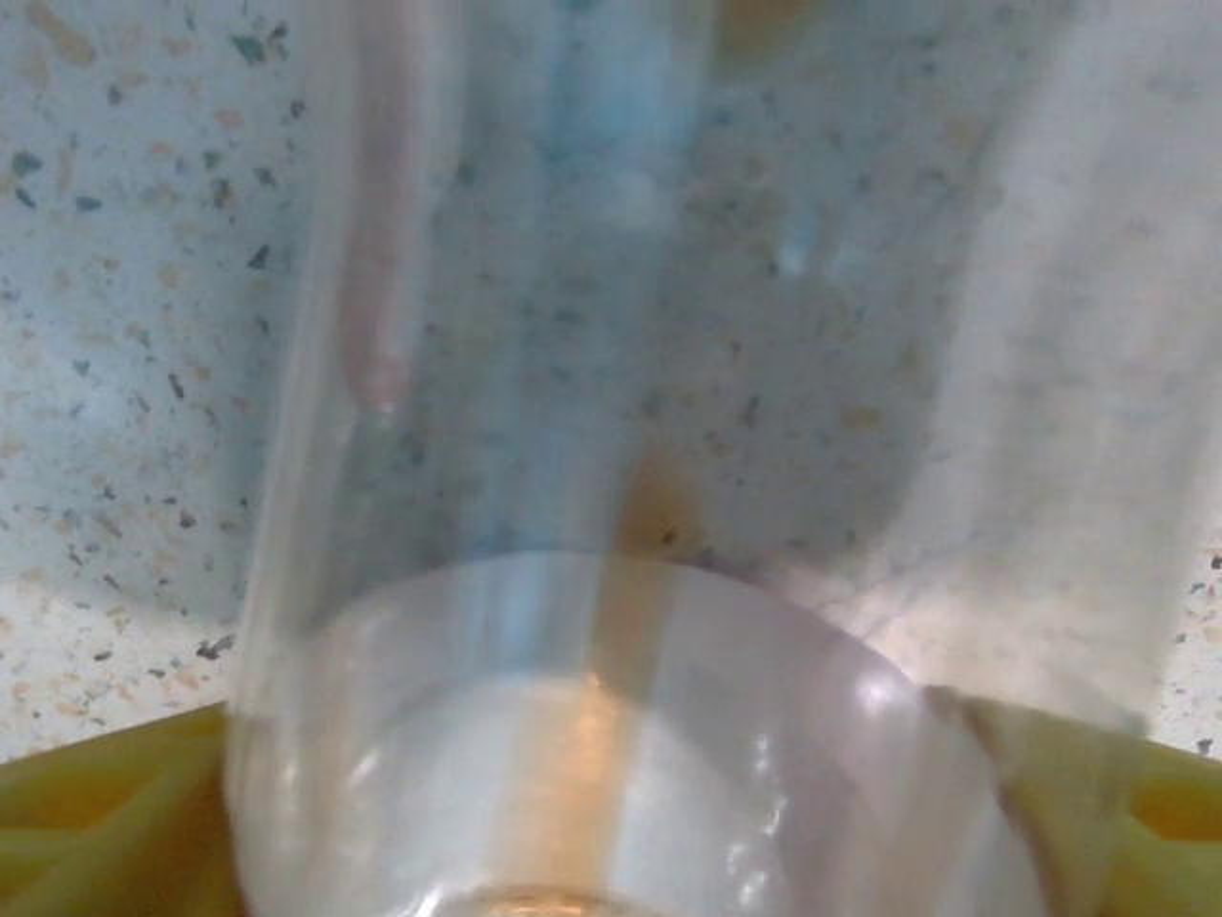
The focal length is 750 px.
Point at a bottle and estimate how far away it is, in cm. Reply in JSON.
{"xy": [753, 381], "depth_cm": 9.3}
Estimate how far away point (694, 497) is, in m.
0.10
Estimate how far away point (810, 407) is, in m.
0.10
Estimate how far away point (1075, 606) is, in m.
0.10
